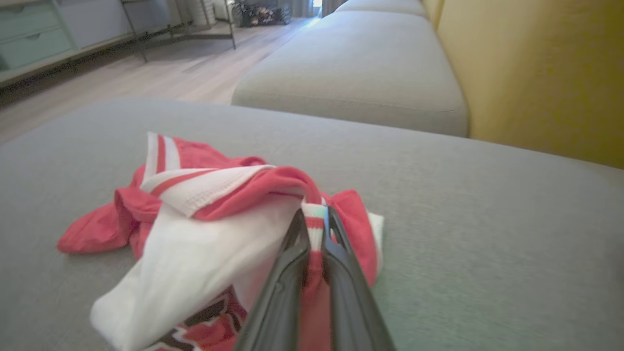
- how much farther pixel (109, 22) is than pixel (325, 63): 118.7 centimeters
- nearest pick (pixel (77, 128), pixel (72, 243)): pixel (72, 243)
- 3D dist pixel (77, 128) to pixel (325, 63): 52.1 centimeters
